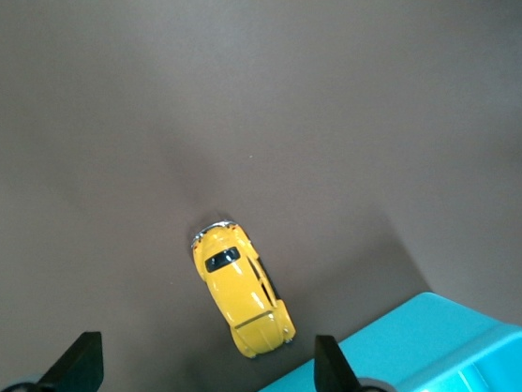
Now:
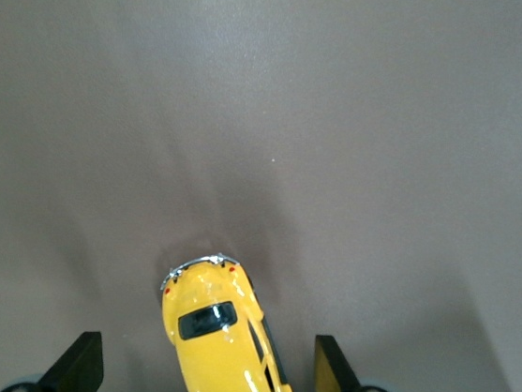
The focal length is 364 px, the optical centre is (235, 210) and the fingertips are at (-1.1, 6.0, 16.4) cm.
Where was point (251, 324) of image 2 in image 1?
[250, 259]
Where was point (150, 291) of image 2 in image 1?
[184, 251]
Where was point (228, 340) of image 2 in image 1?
[236, 269]
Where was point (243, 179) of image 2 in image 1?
[233, 171]
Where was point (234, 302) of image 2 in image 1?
[237, 247]
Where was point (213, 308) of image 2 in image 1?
[224, 252]
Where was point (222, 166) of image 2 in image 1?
[219, 165]
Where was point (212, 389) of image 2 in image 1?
[230, 299]
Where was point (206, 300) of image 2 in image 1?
[220, 248]
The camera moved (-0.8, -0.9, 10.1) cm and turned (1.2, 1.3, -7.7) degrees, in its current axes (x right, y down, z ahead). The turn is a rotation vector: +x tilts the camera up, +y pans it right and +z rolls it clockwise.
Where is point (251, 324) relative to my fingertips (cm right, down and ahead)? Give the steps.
Match in image 1: (250, 259)
Lens distortion: small
Corrected for the turn = (250, 259) rotated by (-1.2, -1.3, 7.7) degrees = (235, 268)
Parallax in y = 268 − 324 = -56 px
Pixels from centre = 268 − 210 = 58 px
Depth = (focal length × move down − pixels from centre × move ahead) ÷ parallax = (364 × (-0.9) − 58 × 10.1) ÷ (-56) = (-327.6 − 585.8) ÷ (-56) = -913.4 ÷ (-56) = 16.3 cm
Right of the camera = (x − centre x) × depth ÷ focal length = (251 − 235) × 16.3 ÷ 364 = 0.7 cm
Down from the camera = (y − centre y) × depth ÷ focal length = (324 − 210) × 16.3 ÷ 364 = 5.1 cm
Offset = (right, down, depth) − fingertips = (0.7, 5.1, 16.3) − (-1.1, 6.0, 16.4) = (1.8, -0.9, -0.1) cm
Would closing now pinch that exact spot? yes
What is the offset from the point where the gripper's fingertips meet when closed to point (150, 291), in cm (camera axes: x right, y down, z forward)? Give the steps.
Match in image 1: (184, 251)
Lens distortion: small
Corrected for the turn = (184, 251) rotated by (-1.2, -1.3, 7.7) degrees = (170, 251)
Parallax in y = 251 − 291 = -40 px
Pixels from centre = 251 − 210 = 41 px
Depth = (focal length × move down − pixels from centre × move ahead) ÷ parallax = (364 × (-0.9) − 41 × 10.1) ÷ (-40) = (-327.6 − 414.1) ÷ (-40) = -741.7 ÷ (-40) = 18.5 cm
Right of the camera = (x − centre x) × depth ÷ focal length = (150 − 235) × 18.5 ÷ 364 = -4.3 cm
Down from the camera = (y − centre y) × depth ÷ focal length = (291 − 210) × 18.5 ÷ 364 = 4.1 cm
Offset = (right, down, depth) − fingertips = (-4.3, 4.1, 18.5) − (-1.1, 6.0, 16.4) = (-3.2, -1.9, 2.1) cm
Would closing now pinch that exact spot? no
